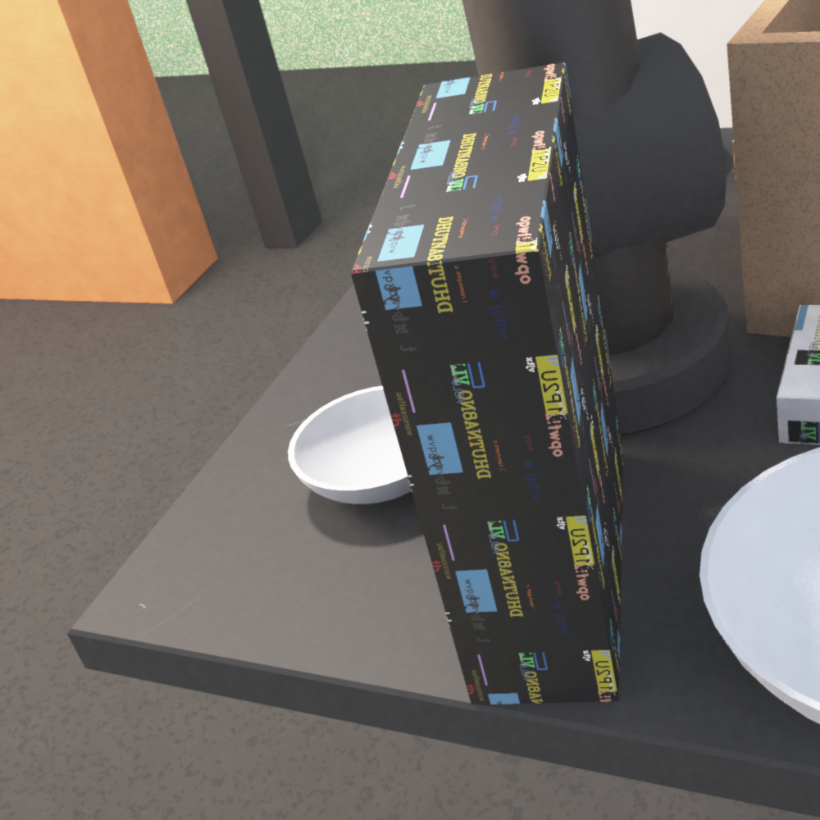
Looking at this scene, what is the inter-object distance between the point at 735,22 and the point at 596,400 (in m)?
0.85

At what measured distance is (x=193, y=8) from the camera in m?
2.56

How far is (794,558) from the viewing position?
20.11 inches

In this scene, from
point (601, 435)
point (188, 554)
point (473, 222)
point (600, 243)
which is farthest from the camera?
point (188, 554)

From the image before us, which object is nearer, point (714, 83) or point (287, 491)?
point (287, 491)

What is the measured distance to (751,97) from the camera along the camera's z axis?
1.973ft

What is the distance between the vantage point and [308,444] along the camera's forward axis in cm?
65.7

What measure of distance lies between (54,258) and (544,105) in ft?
8.27

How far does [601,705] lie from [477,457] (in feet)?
0.44

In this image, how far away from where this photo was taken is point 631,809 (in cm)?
139.9

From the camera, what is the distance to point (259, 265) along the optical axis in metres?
2.82

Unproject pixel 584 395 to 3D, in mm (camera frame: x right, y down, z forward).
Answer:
(67, -6, 462)

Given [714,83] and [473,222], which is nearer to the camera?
[473,222]

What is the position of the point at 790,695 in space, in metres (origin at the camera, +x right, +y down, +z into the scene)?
(0.132, 0.099, 0.415)

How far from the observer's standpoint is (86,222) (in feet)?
8.85

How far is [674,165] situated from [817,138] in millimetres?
83

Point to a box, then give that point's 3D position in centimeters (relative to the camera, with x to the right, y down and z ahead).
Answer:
(503, 383), at (3.1, -0.9, 40.4)

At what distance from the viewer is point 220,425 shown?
89.82 inches
